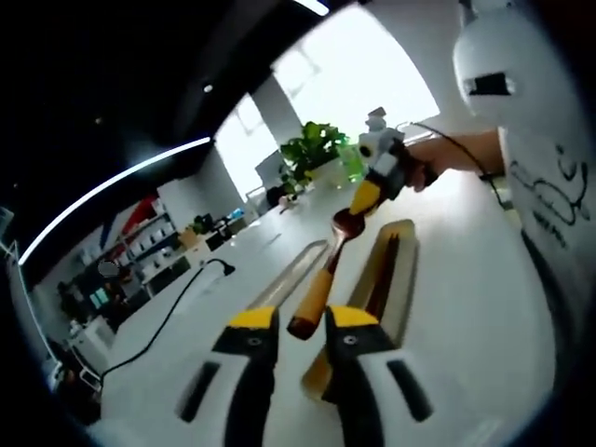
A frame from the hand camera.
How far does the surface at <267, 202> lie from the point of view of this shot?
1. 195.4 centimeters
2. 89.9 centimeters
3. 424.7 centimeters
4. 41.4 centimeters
1. 195.4 centimeters
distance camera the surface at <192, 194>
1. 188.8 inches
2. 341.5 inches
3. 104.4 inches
1. 188.8 inches
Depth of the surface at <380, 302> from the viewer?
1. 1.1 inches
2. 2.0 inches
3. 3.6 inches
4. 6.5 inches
4. 6.5 inches
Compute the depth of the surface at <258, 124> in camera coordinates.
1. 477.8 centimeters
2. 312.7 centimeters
2. 312.7 centimeters
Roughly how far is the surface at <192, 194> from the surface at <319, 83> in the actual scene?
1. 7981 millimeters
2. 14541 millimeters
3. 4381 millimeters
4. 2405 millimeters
3. 4381 millimeters
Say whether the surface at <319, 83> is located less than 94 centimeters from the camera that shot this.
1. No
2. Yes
1. No
